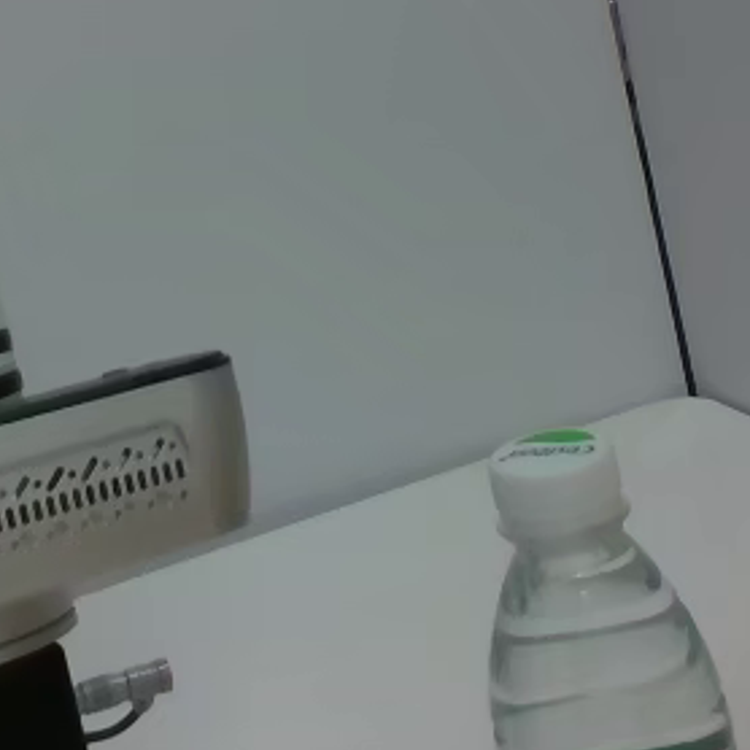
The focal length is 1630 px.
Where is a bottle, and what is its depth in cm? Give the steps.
Pixel: (602, 710)
Opposite edges: (489, 693), (707, 655)
Apparent size = √((707 − 489)² + (693 − 655)²) = 221 px
Physical size ≈ 5.7 cm
Depth = focal length × physical size / apparent size = 1630 × 5.7 / 221 = 42.0 cm
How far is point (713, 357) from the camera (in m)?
0.899
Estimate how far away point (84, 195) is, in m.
0.829
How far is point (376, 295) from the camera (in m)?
0.879
